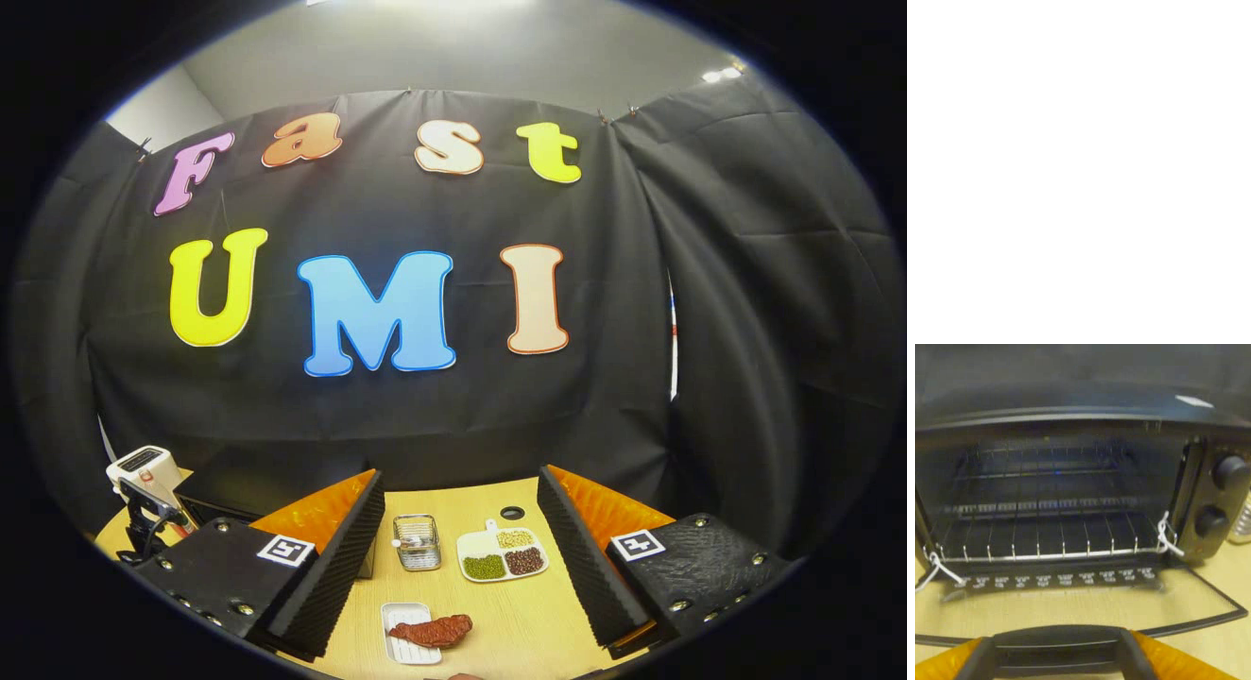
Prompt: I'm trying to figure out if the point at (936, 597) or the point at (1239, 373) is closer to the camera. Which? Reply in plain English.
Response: Looking at the point at (936, 597) and the point at (1239, 373), the camera sits closer to the point at (936, 597).

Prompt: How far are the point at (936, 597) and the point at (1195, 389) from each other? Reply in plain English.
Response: The segment joining the point at (936, 597) and the point at (1195, 389) has a length of 25.9 inches.

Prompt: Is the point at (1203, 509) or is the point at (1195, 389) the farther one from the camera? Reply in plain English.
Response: Looking at the point at (1203, 509) and the point at (1195, 389), the one further back is the point at (1195, 389).

